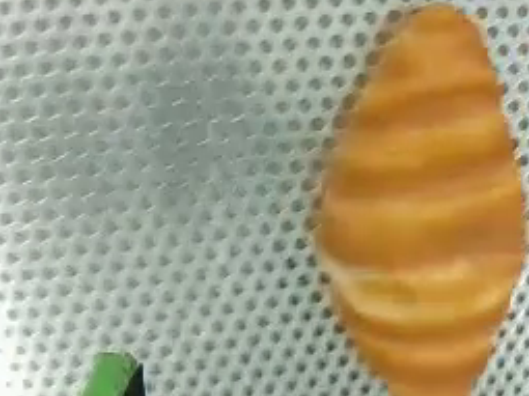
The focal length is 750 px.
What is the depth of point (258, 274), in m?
0.263
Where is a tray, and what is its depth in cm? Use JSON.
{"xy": [15, 104], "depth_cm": 23.1}
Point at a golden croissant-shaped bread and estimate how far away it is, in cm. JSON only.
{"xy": [422, 208], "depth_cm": 22.6}
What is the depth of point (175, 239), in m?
0.256
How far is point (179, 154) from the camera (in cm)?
24.8
